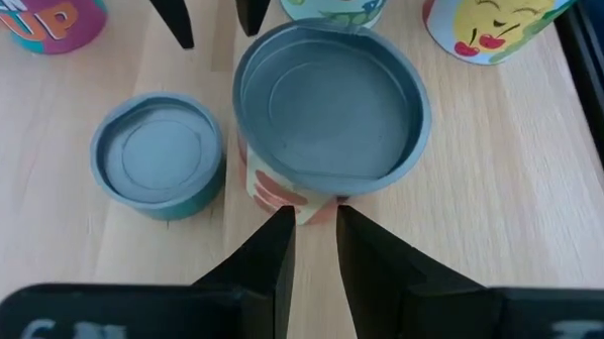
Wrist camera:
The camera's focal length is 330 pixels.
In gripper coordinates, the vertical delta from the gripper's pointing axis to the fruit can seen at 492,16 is 68 millimetres up.
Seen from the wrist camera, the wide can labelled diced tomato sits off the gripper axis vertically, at 34 millimetres up.
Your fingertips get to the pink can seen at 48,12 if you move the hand 146 millimetres left, 72 millimetres up and 108 millimetres forward.
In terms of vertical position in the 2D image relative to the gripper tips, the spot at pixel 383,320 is further down.
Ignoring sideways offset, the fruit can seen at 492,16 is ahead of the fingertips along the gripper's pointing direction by 82 millimetres.
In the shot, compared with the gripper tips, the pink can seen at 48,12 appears higher.
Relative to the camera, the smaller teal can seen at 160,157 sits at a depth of 171 millimetres.
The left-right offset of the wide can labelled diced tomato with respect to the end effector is 7 millimetres right.
